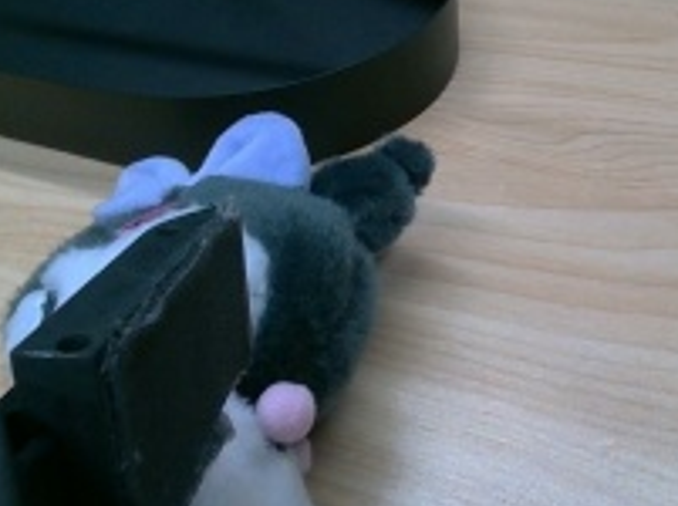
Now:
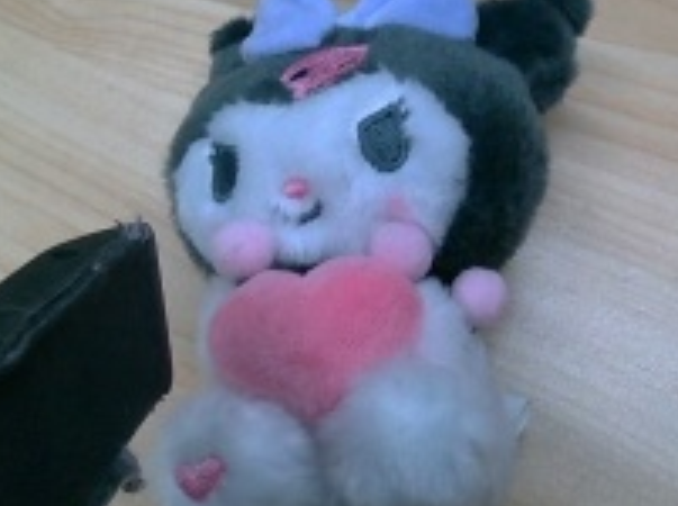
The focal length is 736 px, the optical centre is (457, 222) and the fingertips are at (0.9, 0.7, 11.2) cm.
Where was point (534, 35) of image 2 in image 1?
[366, 182]
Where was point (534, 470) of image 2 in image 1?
out of view
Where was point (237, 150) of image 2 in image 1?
[59, 291]
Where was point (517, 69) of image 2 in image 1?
[343, 207]
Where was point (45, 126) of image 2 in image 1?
out of view
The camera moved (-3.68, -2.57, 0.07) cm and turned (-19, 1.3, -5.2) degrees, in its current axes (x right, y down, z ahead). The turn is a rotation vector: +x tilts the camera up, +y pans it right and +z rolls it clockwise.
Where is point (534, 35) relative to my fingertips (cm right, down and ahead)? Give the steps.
Match in image 1: (366, 182)
Lens distortion: small
Corrected for the turn = (366, 182) rotated by (19, -1.3, 5.2) degrees = (357, -87)
Disparity in x = 357 - 534 = -177 px
Pixels from centre = 357 - 457 = -100 px
Depth = (focal length · move right - pixels from centre · move ahead) / disparity = (736 · (-3.68) - (-100) · 0.07) / (-177) = (-2708.48 - (-7)) / (-177) = -2701.48 / (-177) = 15.3 cm
Right of the camera = (x - centre x) · depth / focal length = (534 - 457) · 15.3 / 736 = 1.6 cm
Down from the camera = (y - centre y) · depth / focal length = (35 - 222) · 15.3 / 736 = -3.9 cm
From the fingertips = (right, down, depth) - fingertips = (1.6, -3.9, 15.3) - (0.9, 0.7, 11.2) = (0.7, -4.6, 4.1) cm
Would closing now pinch that exact spot? no
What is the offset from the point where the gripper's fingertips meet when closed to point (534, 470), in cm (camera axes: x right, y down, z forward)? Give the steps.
Match in image 1: out of view, so can't triangulate
Depth ≈ 14.6 cm
Right of the camera = (x - centre x) · depth / focal length = (534 - 457) · 14.6 / 736 = 1.5 cm
Down from the camera = (y - centre y) · depth / focal length = (470 - 222) · 14.6 / 736 = 4.9 cm
From the fingertips = (right, down, depth) - fingertips = (1.5, 4.9, 14.6) - (0.9, 0.7, 11.2) = (0.6, 4.2, 3.4) cm
Would closing now pinch that exact spot? no
